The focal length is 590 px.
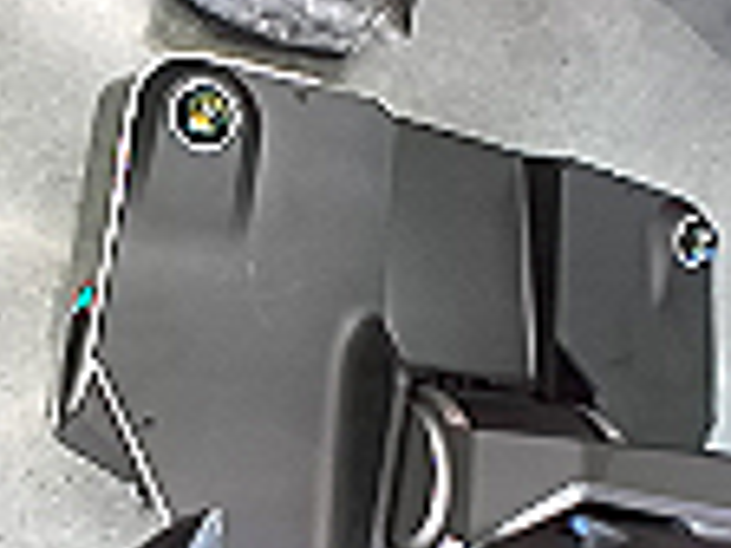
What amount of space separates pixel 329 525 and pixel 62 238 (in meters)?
0.462

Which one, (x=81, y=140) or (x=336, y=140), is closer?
(x=336, y=140)

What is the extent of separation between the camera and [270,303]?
1.512ft

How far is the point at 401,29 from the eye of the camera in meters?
0.728

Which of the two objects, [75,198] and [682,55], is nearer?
[75,198]

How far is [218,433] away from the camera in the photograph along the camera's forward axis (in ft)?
1.411

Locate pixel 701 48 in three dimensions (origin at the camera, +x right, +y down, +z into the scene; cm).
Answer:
(61.7, -41.8, 117.3)

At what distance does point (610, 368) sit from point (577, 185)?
0.190m

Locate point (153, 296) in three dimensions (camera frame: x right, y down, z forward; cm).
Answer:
(-15.7, 1.7, 42.3)

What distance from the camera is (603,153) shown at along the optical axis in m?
1.066

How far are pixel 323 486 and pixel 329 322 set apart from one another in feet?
0.415

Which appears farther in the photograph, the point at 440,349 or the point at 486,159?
the point at 486,159

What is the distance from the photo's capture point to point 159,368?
0.419 metres

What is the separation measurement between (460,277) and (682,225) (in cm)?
27.5

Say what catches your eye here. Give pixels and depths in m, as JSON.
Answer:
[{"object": "dark plate", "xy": [277, 277], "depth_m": 0.466}]

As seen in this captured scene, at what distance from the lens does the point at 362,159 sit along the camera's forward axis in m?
0.515

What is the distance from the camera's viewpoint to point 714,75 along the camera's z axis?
1190 millimetres

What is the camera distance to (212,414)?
0.430 metres
